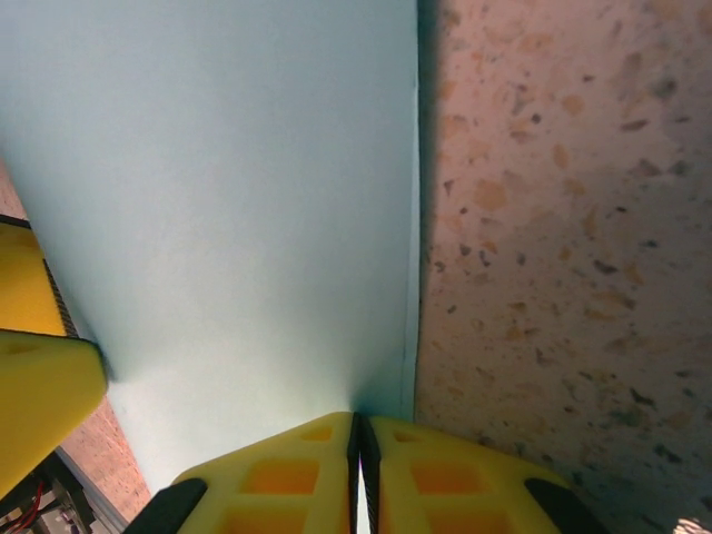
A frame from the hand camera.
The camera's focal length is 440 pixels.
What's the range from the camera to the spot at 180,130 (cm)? 8.0 centimetres.
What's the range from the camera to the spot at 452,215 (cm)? 6.2 centimetres.
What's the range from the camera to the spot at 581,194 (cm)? 5.1 centimetres.
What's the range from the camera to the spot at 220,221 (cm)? 8.6 centimetres.
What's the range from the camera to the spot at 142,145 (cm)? 8.4 centimetres.
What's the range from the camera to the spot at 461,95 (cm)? 5.5 centimetres.
